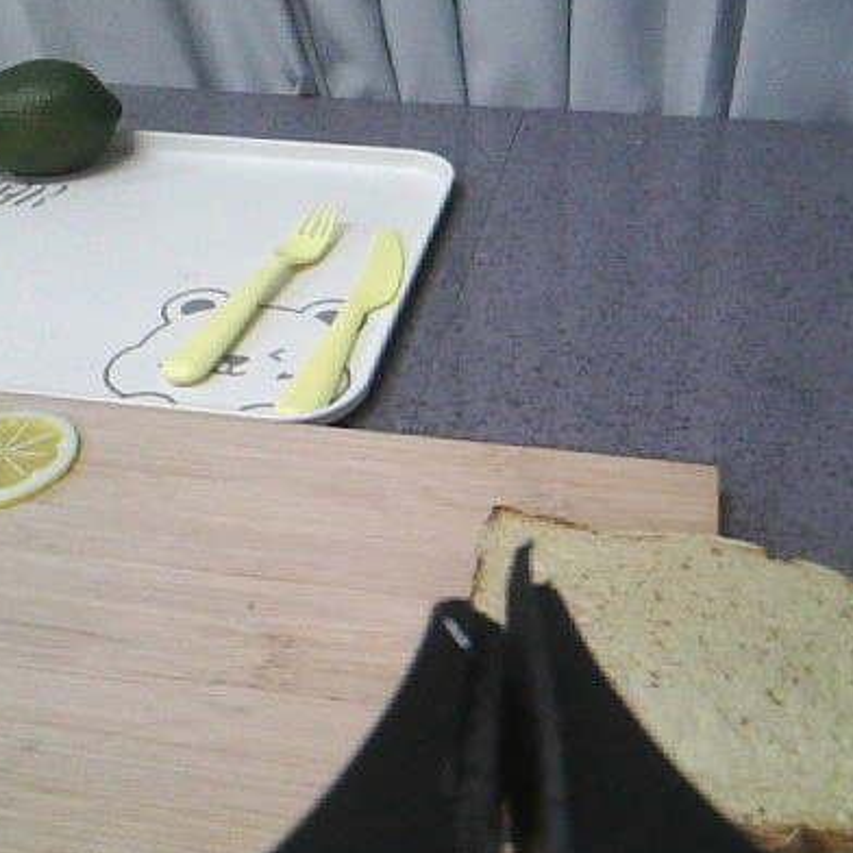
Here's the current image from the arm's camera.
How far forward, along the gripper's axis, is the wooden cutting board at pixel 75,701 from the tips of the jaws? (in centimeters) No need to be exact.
about 19 cm

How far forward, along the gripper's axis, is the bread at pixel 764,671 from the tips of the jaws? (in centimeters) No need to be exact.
about 18 cm

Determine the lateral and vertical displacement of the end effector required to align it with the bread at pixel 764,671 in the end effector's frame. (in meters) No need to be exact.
0.08 m to the right; 0.12 m down

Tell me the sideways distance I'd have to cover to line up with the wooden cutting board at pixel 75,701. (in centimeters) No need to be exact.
13 cm to the left

